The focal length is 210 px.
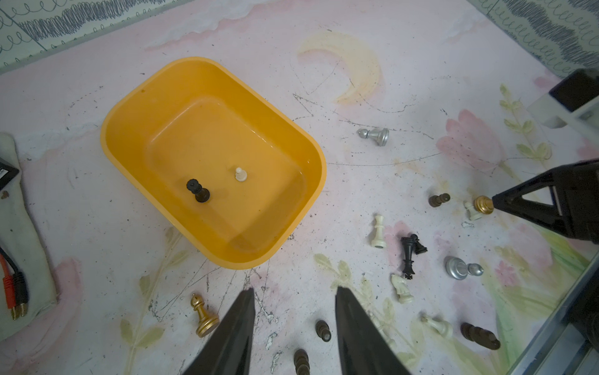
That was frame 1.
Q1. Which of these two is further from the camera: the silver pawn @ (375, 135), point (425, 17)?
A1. Point (425, 17).

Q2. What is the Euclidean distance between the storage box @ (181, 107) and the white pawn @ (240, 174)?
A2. 0.133 meters.

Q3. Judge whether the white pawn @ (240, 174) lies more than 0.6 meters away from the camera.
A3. No.

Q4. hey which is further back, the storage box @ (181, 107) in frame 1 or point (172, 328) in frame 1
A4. The storage box @ (181, 107) in frame 1.

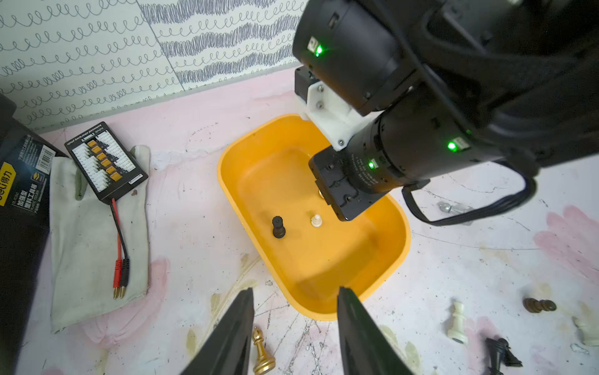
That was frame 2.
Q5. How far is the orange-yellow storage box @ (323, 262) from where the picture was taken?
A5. 0.283 meters.

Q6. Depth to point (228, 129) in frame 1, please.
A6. 0.312 meters.

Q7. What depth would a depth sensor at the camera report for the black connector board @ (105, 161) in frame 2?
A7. 0.334 meters.

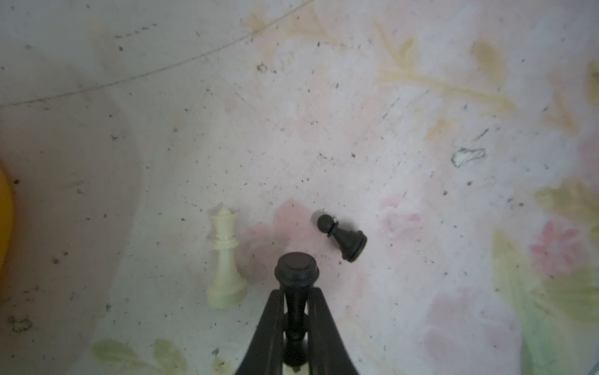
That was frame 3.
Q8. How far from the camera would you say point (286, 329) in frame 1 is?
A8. 0.244 meters.

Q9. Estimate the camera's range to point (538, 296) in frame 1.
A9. 0.272 meters.

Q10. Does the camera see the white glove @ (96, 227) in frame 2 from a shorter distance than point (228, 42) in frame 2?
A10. Yes.

